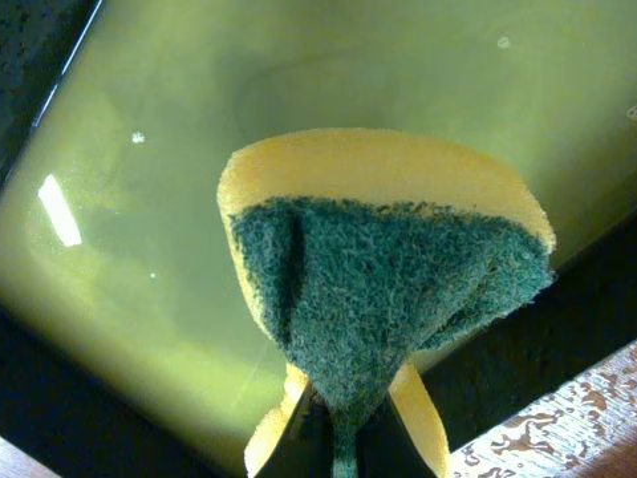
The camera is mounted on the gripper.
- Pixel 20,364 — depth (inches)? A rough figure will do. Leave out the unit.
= 8
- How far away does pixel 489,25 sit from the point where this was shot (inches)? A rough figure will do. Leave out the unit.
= 5
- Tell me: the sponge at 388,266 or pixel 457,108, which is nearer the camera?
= sponge at 388,266
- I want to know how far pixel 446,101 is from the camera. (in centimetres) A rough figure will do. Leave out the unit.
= 13
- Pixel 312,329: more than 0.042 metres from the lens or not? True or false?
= True.
